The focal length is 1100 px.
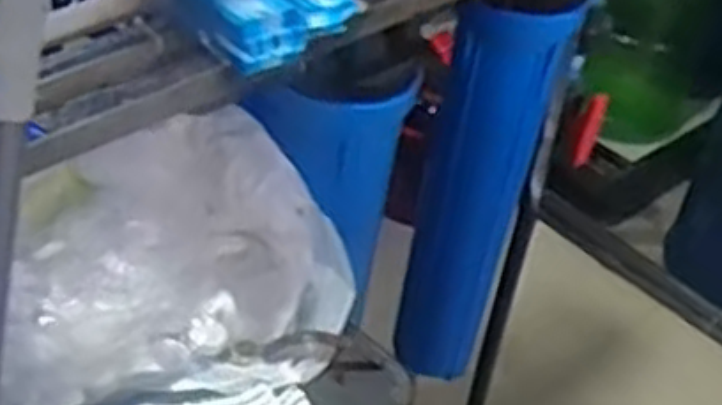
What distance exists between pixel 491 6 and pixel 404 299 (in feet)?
1.346

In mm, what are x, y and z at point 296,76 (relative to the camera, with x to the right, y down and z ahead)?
(-50, -97, 851)

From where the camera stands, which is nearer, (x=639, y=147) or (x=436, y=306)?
(x=436, y=306)

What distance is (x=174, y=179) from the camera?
2.993ft

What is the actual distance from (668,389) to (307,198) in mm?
1253

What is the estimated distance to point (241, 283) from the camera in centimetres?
89.1

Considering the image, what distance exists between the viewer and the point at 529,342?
2012 mm

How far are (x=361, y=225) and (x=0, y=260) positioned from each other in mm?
384

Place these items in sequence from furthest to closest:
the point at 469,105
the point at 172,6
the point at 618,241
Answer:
the point at 618,241 > the point at 469,105 > the point at 172,6

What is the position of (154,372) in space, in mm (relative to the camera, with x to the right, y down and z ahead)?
(-154, 127, 811)

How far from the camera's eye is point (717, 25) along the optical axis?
7.206 feet

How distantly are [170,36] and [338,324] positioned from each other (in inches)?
10.66

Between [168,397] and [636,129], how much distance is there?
156.4 cm

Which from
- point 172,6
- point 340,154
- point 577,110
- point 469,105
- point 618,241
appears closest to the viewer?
point 172,6

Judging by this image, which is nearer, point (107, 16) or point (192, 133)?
point (107, 16)

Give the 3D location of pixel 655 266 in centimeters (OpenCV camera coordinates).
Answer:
(54.6, 11.9, 213.4)

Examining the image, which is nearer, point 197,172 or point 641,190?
point 197,172

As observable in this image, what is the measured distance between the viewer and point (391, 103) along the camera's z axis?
0.877 meters

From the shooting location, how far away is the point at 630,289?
1.994 metres

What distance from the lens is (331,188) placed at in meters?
0.915

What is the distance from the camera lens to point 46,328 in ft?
2.621

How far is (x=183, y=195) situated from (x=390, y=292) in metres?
0.440

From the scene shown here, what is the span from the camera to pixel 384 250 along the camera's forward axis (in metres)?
1.275
